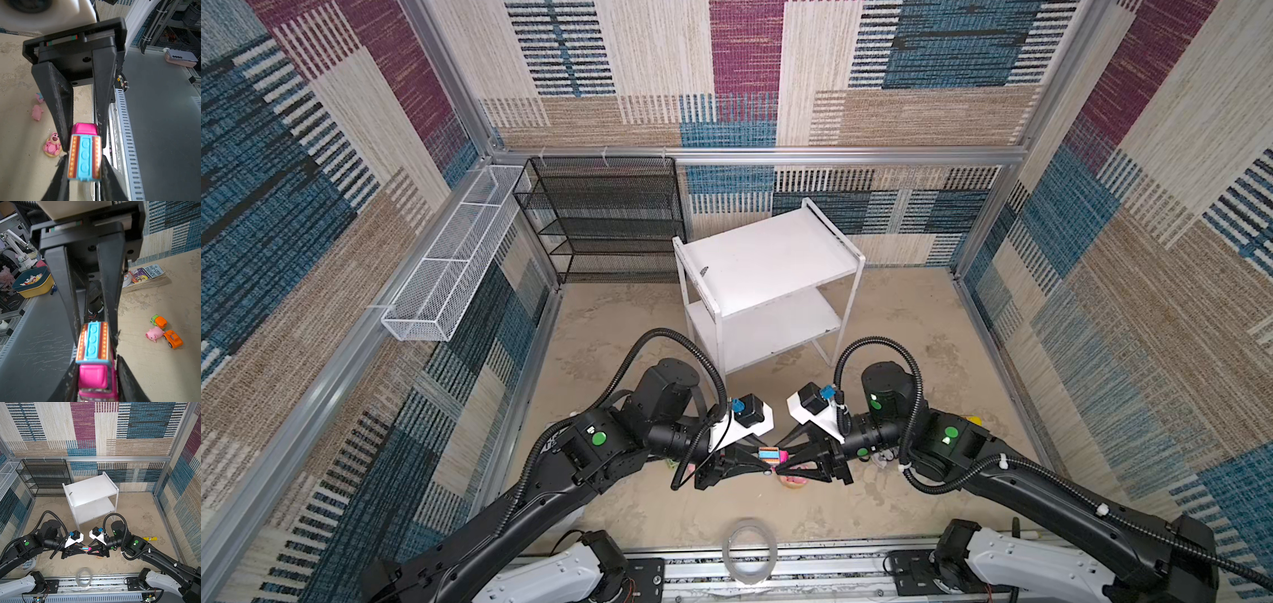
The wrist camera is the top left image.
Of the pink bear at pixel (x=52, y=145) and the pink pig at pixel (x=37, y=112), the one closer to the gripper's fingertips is the pink bear.
